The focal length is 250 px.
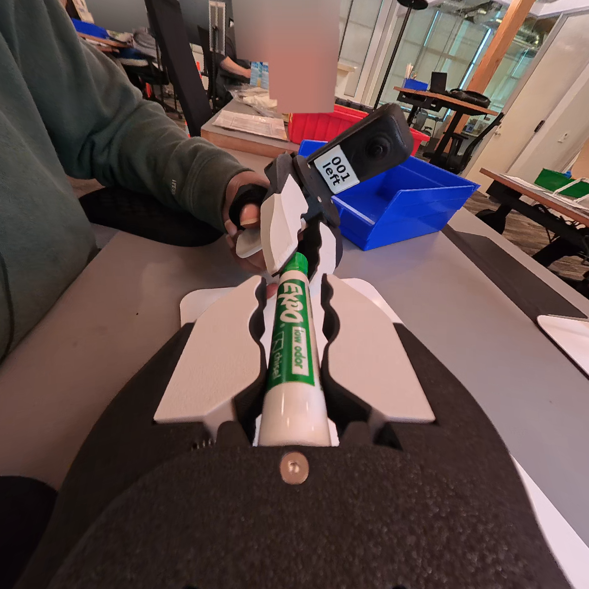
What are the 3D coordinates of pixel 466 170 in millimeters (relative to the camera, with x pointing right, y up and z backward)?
(3376, 2438, -4844)

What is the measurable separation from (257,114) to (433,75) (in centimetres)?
308.3

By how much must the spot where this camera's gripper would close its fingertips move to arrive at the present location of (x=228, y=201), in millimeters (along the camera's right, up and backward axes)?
(-66, 85, -104)

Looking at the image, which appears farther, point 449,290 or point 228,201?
point 449,290

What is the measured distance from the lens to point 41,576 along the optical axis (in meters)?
0.04

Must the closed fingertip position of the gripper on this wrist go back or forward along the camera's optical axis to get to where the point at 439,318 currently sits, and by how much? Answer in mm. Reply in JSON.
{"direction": "forward", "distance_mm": 163}

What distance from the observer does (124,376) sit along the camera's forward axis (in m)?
0.18

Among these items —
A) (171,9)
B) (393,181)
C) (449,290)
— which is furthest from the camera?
(171,9)

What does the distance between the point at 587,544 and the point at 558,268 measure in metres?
3.38

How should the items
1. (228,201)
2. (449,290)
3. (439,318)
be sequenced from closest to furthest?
1. (228,201)
2. (439,318)
3. (449,290)

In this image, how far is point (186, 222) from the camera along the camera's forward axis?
12.29 inches

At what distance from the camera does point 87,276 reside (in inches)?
9.26

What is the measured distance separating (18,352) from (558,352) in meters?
0.54

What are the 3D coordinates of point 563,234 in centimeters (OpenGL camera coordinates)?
(155.6, 34.6, -142.7)

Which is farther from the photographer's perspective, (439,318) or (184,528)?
(439,318)

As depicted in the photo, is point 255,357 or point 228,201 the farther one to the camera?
point 228,201

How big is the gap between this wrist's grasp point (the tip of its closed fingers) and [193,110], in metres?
0.98

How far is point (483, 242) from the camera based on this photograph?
1.788 ft

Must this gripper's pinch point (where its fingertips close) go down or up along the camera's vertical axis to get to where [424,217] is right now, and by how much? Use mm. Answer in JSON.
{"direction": "up", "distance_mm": 125}

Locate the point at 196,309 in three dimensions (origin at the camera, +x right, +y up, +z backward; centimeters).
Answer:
(-9.2, -1.5, -23.3)

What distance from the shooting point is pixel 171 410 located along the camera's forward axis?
6.4cm

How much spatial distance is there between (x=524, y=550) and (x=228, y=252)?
0.31 metres

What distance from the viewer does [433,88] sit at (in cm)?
288.8

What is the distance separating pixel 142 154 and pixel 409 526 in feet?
1.28

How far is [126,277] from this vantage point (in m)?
0.25

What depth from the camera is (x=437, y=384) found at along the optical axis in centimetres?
7.1

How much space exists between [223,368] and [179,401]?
0.01 m
